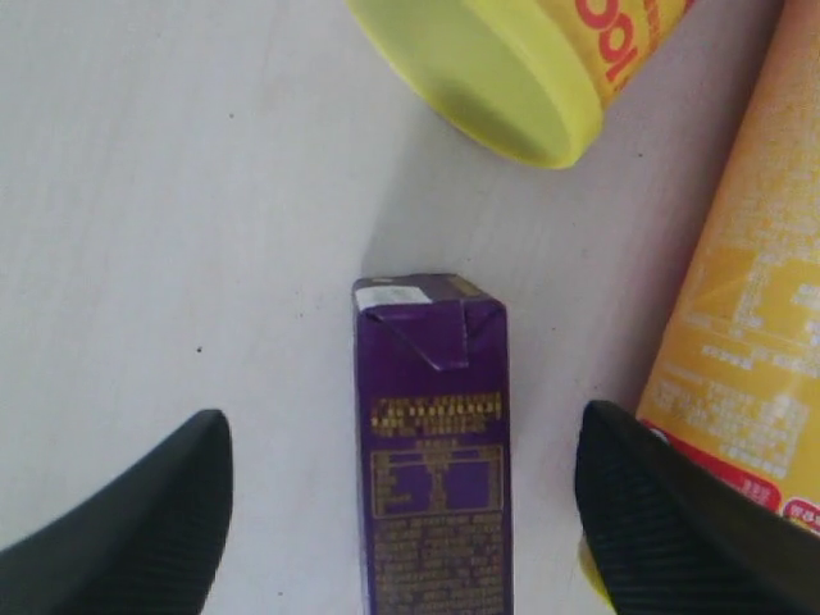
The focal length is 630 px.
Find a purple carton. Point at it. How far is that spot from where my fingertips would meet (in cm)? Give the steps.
Where the fingertips would meet: pixel (405, 448), depth ≈ 12.0 cm
Purple carton: pixel (431, 333), depth ≈ 13.0 cm
Ahead = object depth - fingertip depth = 13.0 - 12.0 = 1.0 cm
Right of the fingertips ≈ 0.5 cm
Down from the fingertips ≈ -2.1 cm
Straight-line distance = sqrt(ahead^2 + right^2 + down^2) = sqrt(1.0^2 + 0.5^2 + (-2.1)^2) = 2.4 cm
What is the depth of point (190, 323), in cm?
17.6
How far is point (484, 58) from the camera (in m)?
0.128
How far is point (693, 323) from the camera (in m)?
0.152
